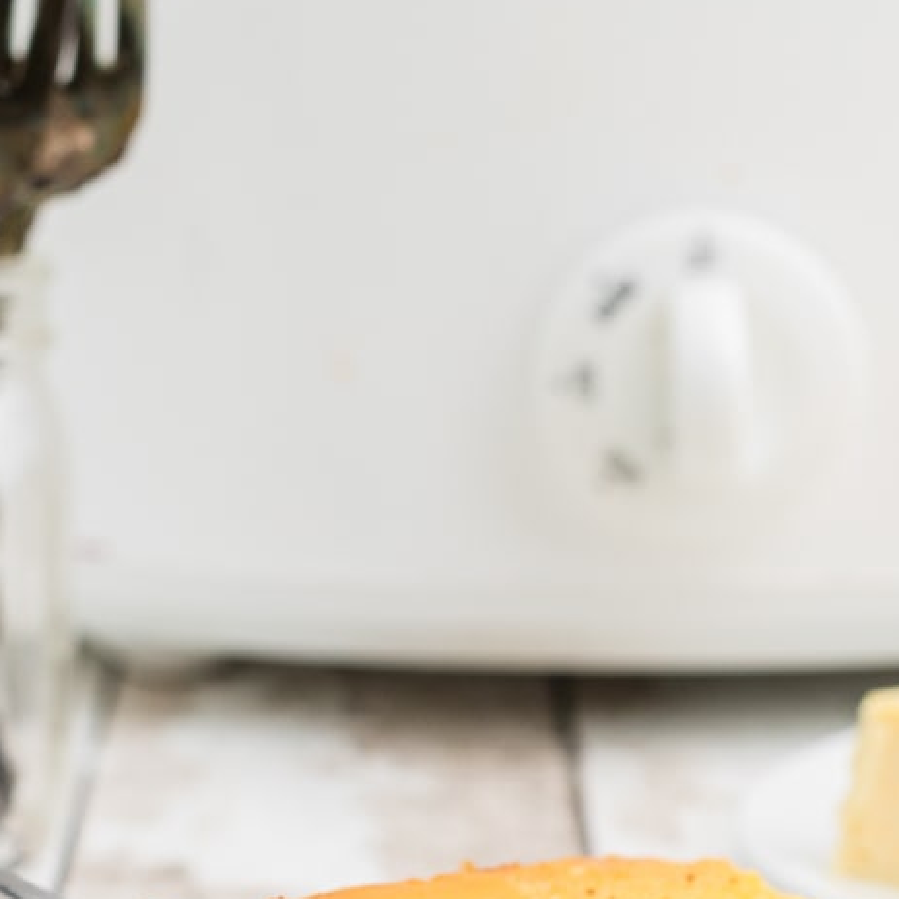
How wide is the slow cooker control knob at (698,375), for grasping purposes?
6.6 cm
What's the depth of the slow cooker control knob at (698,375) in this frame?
76.7 cm
